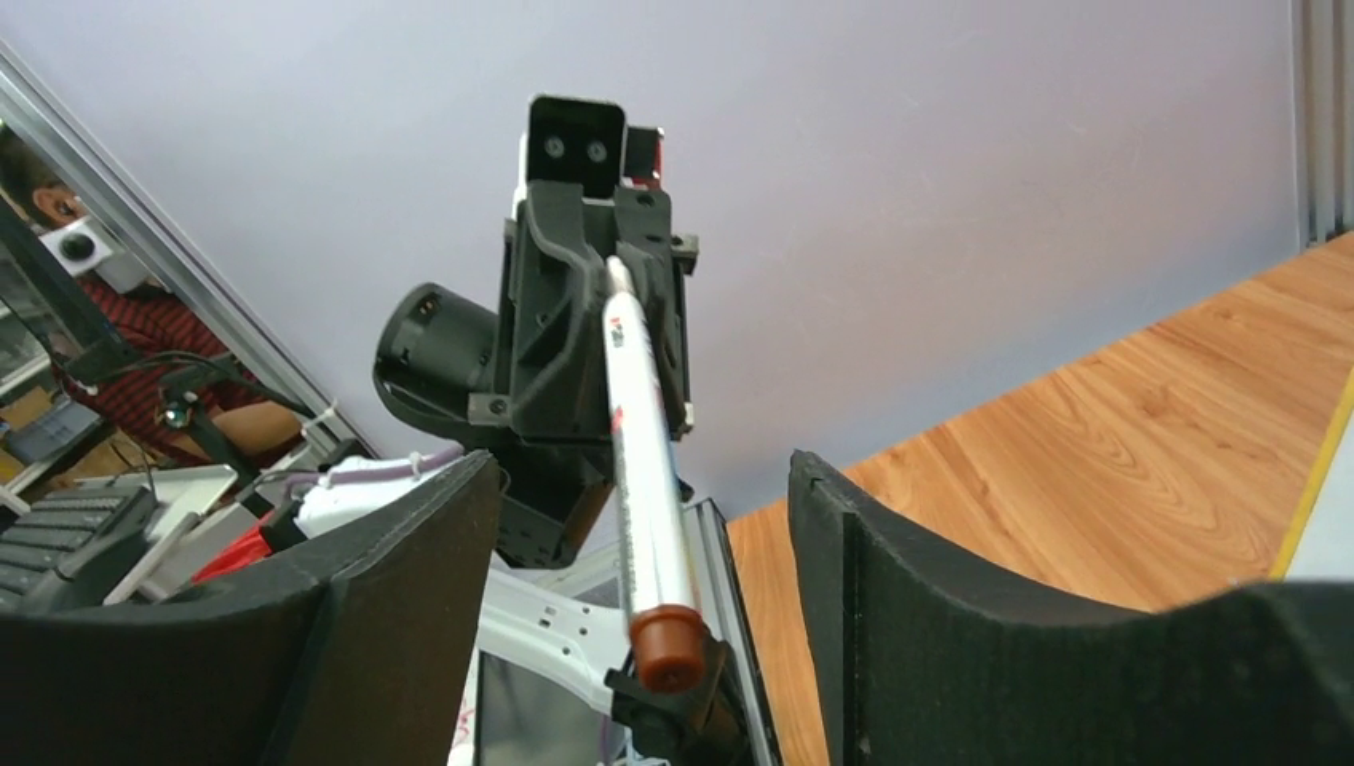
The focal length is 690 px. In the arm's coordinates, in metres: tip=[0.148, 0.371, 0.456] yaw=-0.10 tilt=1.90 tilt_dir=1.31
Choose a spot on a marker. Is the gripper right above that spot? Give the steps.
Marker: pixel (644, 449)
Going straight down, the gripper lands: below the picture
Offset right in the picture ≈ 0.010 m
Offset up in the picture ≈ -0.024 m (measured in the arm's xy plane; from this camera angle, the point appears above the landing spot)
Picture right, in the arm's axes = (cos(yaw), sin(yaw)) = (cos(-0.10), sin(-0.10)) = (0.995, -0.100)
Picture up, in the arm's axes = (-sin(yaw), cos(yaw)) = (0.100, 0.995)
Move = offset right · picture right + offset up · picture up = 0.010 · (0.995, -0.100) + (-0.024) · (0.100, 0.995) = (0.008, -0.025) m
Target = tip + move = (0.148, 0.371) + (0.008, -0.025) = (0.156, 0.346) m
Length of the move = √(0.008² + (-0.025)²) = 0.026 m
Lined up (within 0.02 m)? 0.026 ≥ 0.02, so no
